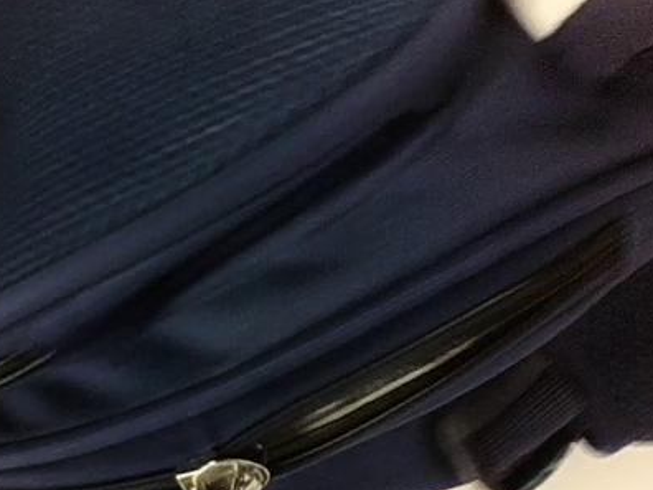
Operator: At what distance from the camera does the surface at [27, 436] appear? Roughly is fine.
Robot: 9 centimetres.
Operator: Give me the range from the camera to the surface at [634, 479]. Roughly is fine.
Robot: It's 20 centimetres away.
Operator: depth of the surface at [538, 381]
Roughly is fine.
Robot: 11 centimetres.
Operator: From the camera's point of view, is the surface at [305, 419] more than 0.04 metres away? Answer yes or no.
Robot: yes
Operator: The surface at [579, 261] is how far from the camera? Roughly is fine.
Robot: The depth is 9 centimetres.
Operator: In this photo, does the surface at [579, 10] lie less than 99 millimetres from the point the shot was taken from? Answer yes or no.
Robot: yes
